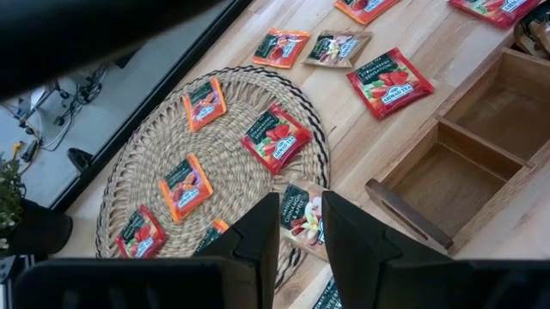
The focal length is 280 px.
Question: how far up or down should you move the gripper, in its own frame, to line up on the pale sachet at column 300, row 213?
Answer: Down by 92 mm

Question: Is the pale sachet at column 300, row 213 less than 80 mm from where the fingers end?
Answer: No

